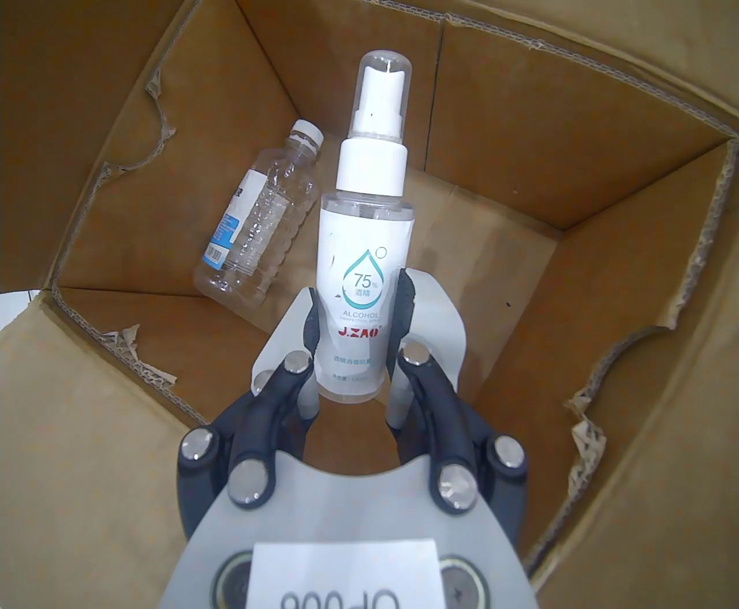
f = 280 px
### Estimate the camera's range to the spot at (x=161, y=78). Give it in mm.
162 millimeters

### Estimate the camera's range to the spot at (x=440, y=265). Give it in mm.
268 millimeters

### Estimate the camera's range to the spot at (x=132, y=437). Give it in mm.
122 millimeters

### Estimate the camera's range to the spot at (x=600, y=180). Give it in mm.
173 millimeters

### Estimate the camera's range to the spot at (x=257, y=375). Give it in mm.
86 millimeters

